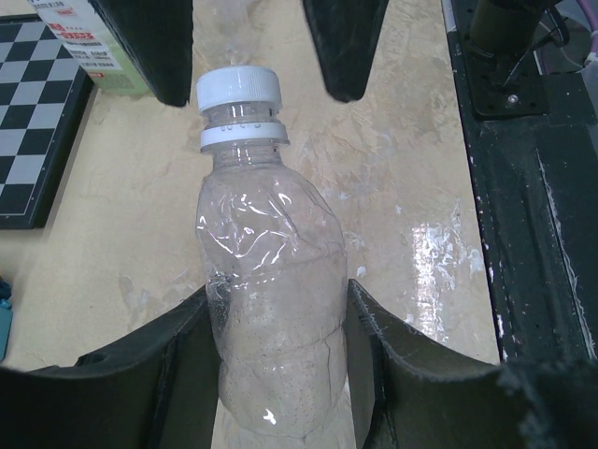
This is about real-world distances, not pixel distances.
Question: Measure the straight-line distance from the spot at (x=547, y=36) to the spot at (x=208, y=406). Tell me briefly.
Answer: Approximately 0.445 m.

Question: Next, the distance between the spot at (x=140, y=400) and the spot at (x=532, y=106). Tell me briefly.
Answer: They're about 0.421 m apart.

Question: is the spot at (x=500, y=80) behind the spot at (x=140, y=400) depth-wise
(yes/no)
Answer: yes

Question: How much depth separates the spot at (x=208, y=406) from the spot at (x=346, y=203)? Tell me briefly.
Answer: by 0.242 m

